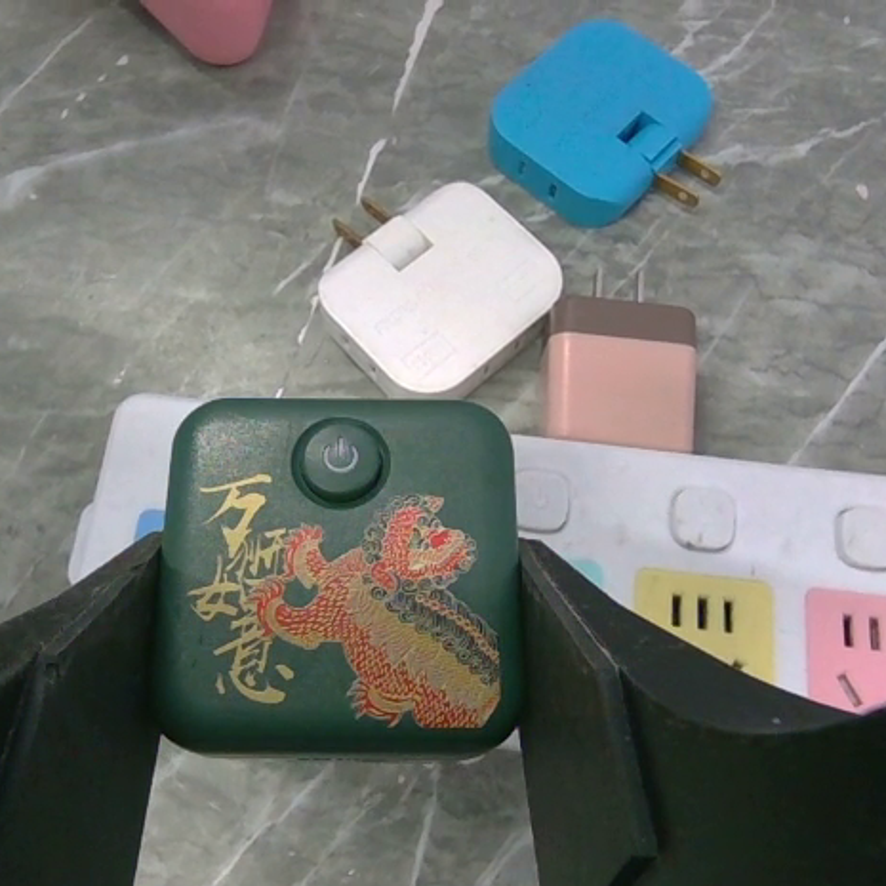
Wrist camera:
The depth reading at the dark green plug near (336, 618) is twelve centimetres.
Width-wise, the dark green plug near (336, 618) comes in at five centimetres.
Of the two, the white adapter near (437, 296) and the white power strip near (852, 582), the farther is the white adapter.
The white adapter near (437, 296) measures seven centimetres across.
